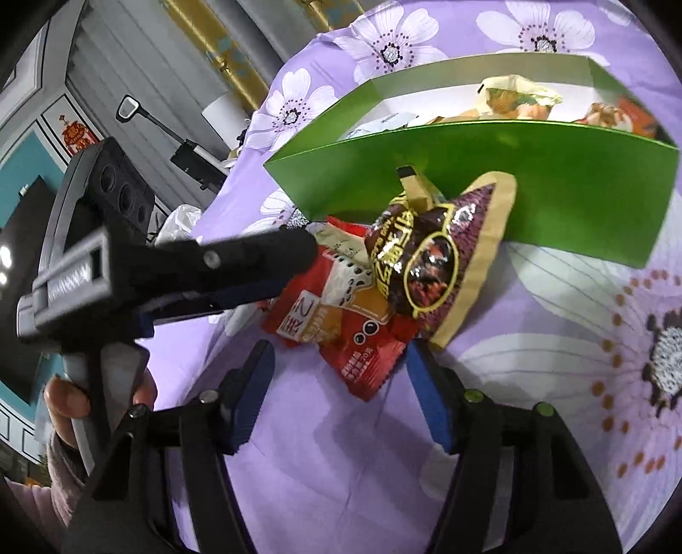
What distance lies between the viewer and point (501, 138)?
0.255 feet

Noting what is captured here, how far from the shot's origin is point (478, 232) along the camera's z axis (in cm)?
8.3

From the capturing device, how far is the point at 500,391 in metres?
0.083

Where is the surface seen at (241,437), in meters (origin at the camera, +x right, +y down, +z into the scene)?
(-0.031, 0.048, 0.065)

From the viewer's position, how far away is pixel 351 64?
39.8 cm

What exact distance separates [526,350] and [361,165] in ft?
0.417

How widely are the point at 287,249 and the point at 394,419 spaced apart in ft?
0.267

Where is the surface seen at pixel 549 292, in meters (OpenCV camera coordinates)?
(0.095, 0.007, 0.093)

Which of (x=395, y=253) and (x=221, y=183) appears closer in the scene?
(x=395, y=253)

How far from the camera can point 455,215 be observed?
0.288 ft

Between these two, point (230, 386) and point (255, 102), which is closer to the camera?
point (230, 386)

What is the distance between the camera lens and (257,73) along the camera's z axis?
2.596ft

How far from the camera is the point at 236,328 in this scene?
0.196 m

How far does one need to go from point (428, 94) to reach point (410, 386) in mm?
298

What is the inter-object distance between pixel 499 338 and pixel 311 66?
626 millimetres

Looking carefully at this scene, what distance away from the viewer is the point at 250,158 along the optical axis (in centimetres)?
50.1

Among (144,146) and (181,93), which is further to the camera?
(144,146)
